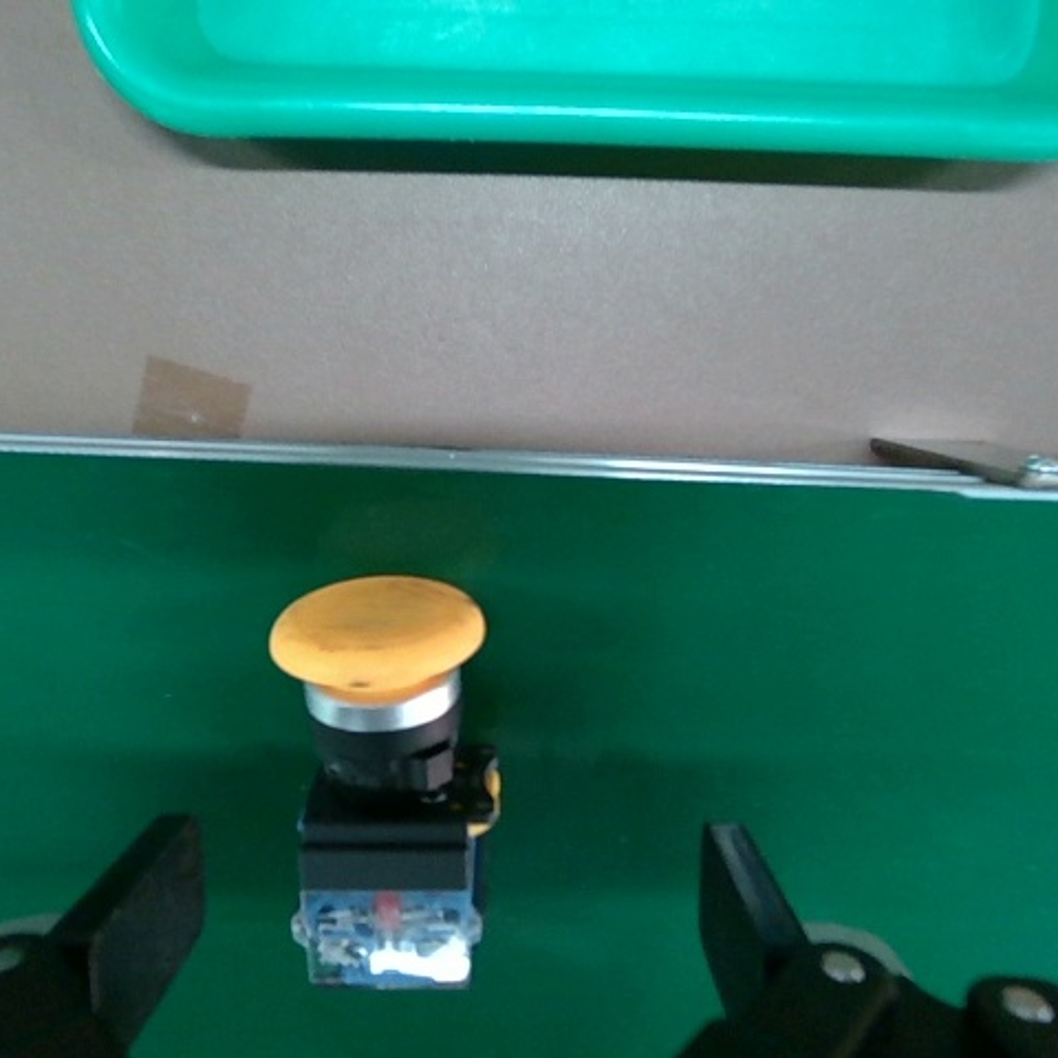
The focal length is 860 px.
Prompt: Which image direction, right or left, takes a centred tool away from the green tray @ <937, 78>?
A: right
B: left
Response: B

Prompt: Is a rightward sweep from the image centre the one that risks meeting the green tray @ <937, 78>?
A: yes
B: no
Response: A

